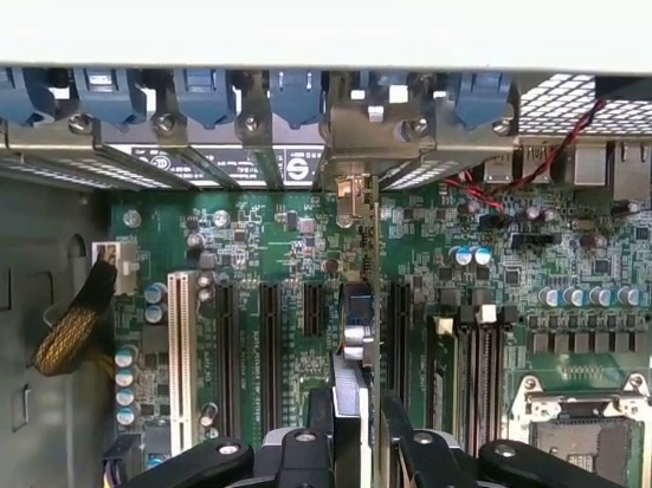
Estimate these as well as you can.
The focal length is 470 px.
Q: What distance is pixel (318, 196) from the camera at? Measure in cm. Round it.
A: 22 centimeters
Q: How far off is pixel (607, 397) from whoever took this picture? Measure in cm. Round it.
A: 23 centimeters
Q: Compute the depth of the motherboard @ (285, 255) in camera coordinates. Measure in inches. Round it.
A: 9 inches
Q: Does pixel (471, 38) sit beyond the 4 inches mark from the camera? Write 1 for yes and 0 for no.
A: 0
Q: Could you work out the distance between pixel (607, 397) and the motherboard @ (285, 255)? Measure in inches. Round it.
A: 7 inches
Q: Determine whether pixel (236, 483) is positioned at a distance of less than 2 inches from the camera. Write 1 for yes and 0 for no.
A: 0
